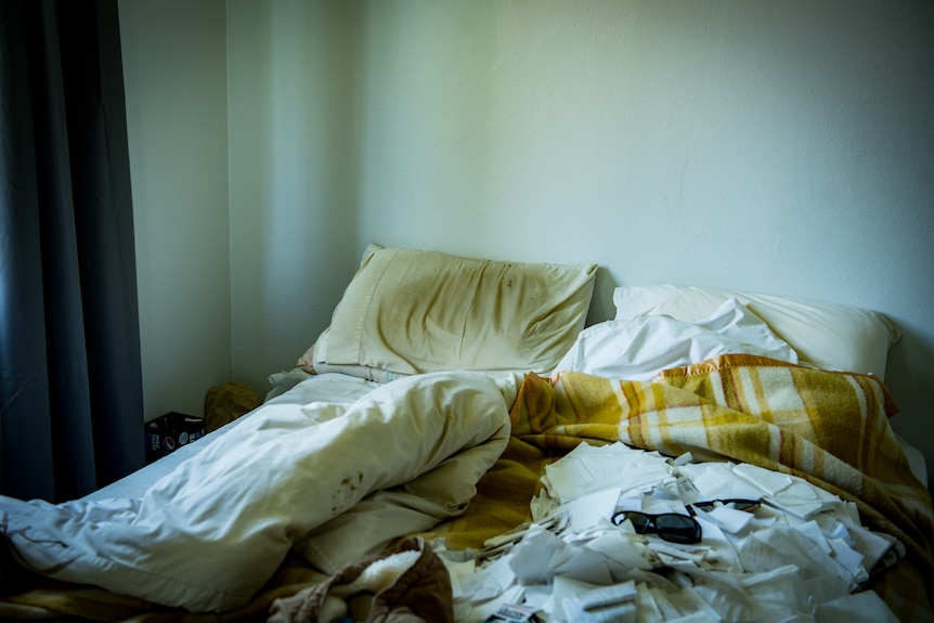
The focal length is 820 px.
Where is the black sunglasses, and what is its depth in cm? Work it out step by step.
Location: (663, 526)
Endpoints: (613, 515), (700, 533)
Span in the image = √((700 - 613)² + (533 - 515)²) = 89 px
True span ≈ 13.2 cm
Distance from the camera = focal length · true span / span in the image = 820 · 13.2 / 89 = 121.6 cm
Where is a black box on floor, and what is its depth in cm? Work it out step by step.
Location: (171, 433)
Endpoints: (146, 445), (204, 418)
Span in the image = √((204 - 146)² + (445 - 418)²) = 64 px
True span ≈ 15.8 cm
Distance from the camera = focal length · true span / span in the image = 820 · 15.8 / 64 = 202.4 cm
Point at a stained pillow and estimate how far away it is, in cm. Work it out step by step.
Location: (452, 314)
Endpoints: (302, 355), (588, 303)
Span in the image = √((588 - 302)² + (355 - 303)²) = 291 px
True span ≈ 70.1 cm
Distance from the camera = focal length · true span / span in the image = 820 · 70.1 / 291 = 197.5 cm
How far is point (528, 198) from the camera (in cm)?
209.4
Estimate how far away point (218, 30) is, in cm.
217.8
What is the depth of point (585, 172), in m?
2.027
